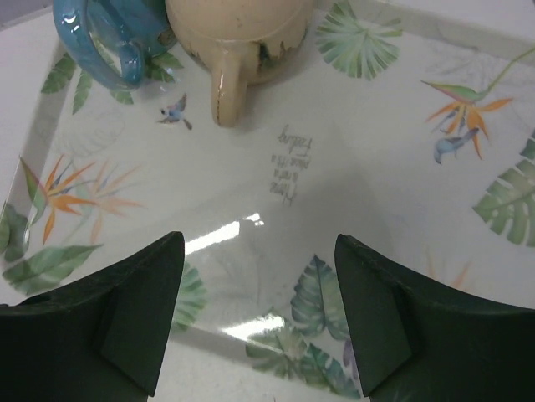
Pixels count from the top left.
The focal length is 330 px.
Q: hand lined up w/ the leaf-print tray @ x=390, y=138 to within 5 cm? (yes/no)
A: No.
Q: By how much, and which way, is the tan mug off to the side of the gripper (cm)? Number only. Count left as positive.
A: 1
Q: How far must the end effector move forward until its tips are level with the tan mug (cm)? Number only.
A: 12
